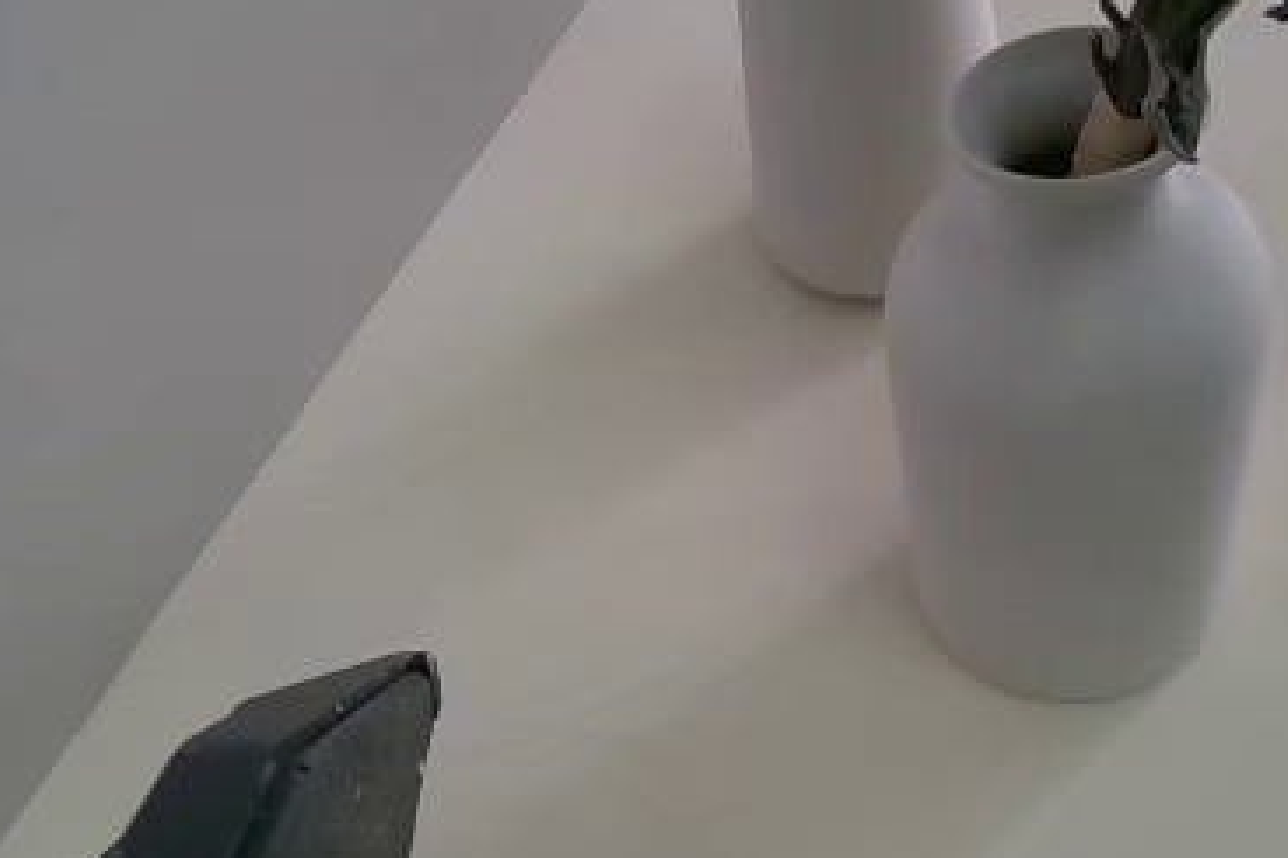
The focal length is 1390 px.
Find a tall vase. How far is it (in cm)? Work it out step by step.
Position in the image: (866, 12)
Opposite edges: (744, 33), (988, 13)
Apparent size = sqrt((988 - 744)**2 + (33 - 13)**2) = 245 px
Physical size ~ 6.5 cm
Distance from the camera = focal length * physical size / apparent size = 1390 * 6.5 / 245 = 36.9 cm
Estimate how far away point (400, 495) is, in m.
0.410
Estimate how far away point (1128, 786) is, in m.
0.314
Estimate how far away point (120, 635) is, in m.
0.399
